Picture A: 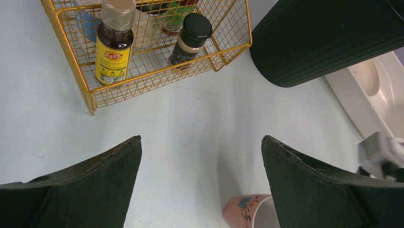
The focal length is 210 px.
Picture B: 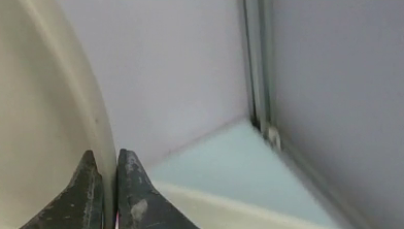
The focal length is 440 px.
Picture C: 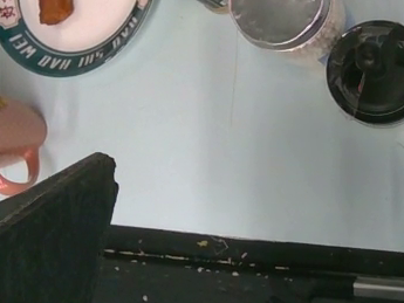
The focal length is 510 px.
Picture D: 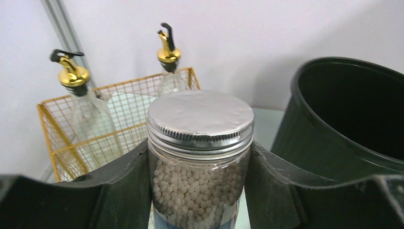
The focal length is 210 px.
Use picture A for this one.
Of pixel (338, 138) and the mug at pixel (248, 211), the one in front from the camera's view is the mug at pixel (248, 211).
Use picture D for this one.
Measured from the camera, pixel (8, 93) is 40.7 centimetres away.
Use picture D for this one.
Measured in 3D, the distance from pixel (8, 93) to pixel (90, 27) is 23.9 centimetres.
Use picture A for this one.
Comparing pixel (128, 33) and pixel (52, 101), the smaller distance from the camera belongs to pixel (128, 33).
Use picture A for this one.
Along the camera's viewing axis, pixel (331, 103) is 57.8 centimetres out.
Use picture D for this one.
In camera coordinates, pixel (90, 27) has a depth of 52.4 centimetres.
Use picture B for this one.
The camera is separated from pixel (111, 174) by 12.0 centimetres.
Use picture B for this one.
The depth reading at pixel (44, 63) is 12.8 centimetres.
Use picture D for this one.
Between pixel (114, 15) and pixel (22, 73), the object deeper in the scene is pixel (114, 15).
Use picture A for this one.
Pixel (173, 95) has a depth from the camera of 38.5 centimetres.
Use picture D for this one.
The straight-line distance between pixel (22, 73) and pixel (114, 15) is 23.6 centimetres.
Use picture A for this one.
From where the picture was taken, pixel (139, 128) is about 34.5 centimetres away.
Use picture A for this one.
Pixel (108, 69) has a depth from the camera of 25.5 centimetres.
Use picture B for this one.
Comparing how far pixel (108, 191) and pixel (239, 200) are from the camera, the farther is pixel (239, 200).
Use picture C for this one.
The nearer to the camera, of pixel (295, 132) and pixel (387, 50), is pixel (387, 50).
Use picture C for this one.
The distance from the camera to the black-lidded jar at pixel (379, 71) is 27.7 centimetres.
